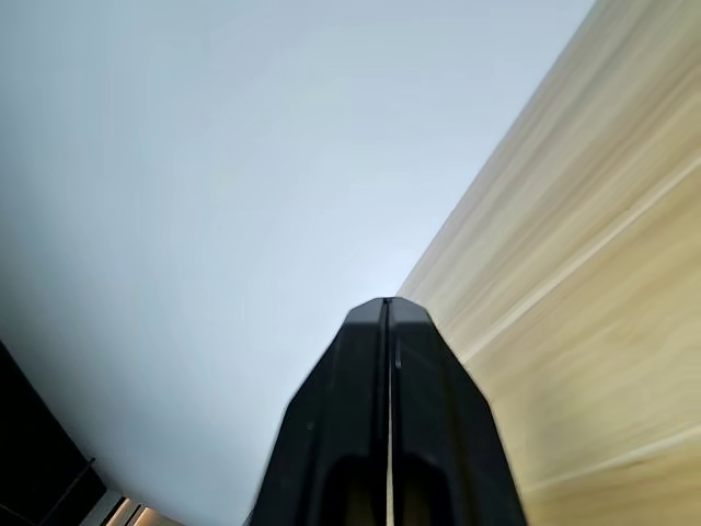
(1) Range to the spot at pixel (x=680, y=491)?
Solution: Approximately 4.9 in.
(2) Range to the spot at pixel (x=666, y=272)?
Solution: Approximately 6.1 in.
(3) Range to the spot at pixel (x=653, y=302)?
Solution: Approximately 6.1 in.
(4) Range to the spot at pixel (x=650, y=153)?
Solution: Approximately 7.1 in.
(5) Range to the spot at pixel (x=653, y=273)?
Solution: Approximately 6.3 in.
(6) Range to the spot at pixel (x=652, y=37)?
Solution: Approximately 7.7 in.
